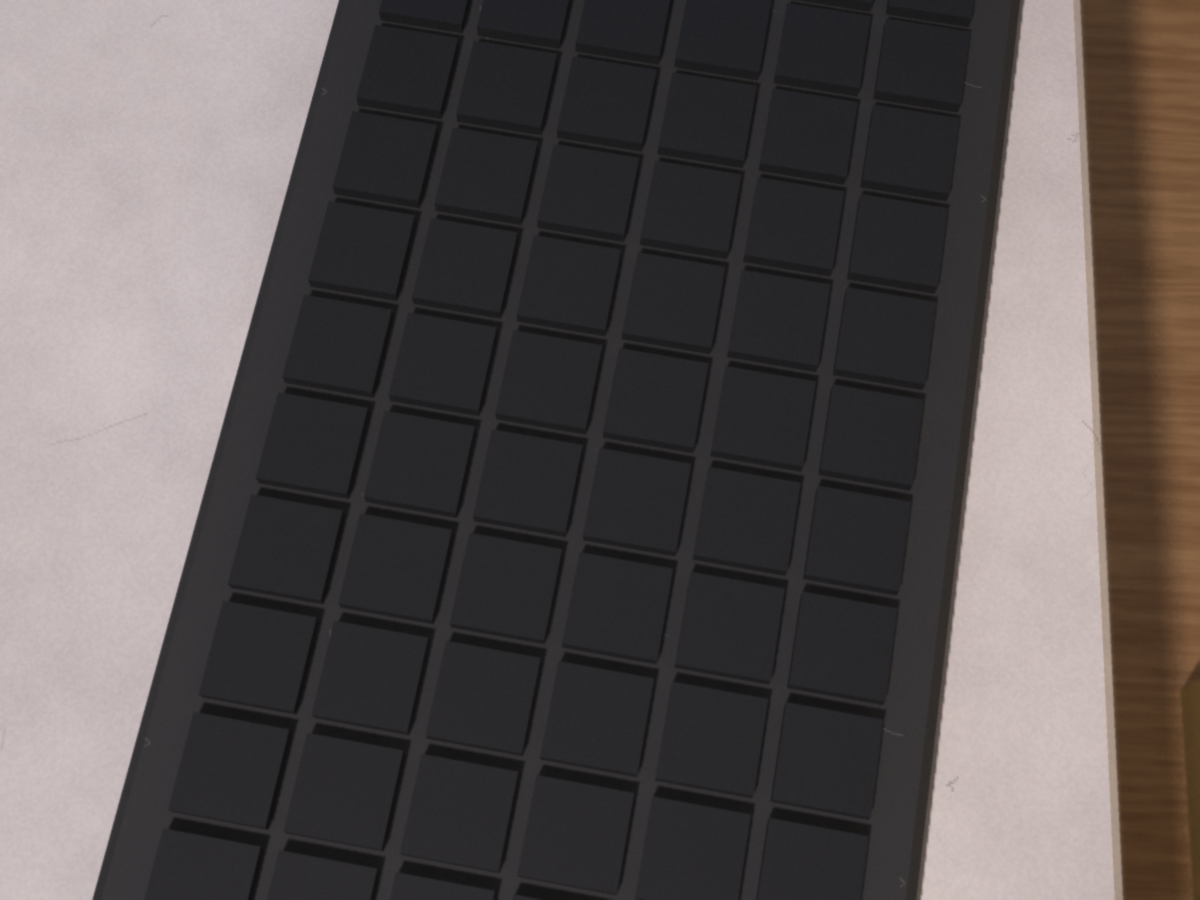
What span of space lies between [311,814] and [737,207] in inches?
5.18

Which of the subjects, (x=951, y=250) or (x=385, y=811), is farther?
(x=951, y=250)

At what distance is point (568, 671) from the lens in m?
0.279

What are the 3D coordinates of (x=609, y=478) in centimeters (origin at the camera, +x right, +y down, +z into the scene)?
(0.2, 0.5, 29.0)

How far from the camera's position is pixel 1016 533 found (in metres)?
0.305

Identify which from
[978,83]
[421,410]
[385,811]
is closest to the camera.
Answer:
[385,811]

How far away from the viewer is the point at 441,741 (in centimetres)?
27.8

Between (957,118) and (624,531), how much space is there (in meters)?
0.101

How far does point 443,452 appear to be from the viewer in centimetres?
29.2

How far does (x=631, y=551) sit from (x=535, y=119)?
8.4cm

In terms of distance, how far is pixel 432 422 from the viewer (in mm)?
294

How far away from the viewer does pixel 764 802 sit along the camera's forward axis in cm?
27.5

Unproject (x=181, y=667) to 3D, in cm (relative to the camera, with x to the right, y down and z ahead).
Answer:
(-7.0, 3.6, 28.2)

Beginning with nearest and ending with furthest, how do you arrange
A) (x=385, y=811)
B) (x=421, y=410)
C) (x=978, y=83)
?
(x=385, y=811) → (x=421, y=410) → (x=978, y=83)

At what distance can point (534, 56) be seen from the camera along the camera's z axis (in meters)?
0.318

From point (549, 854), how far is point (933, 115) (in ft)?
0.497

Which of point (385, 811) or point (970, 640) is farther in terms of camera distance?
point (970, 640)

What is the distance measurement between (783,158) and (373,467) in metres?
0.094

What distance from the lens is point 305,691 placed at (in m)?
0.281

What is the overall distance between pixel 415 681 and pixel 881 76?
0.142 meters

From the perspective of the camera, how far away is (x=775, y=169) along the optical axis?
31.2 centimetres

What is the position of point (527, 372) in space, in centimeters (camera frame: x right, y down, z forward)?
(-1.3, -1.4, 29.7)

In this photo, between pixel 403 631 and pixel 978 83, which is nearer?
pixel 403 631
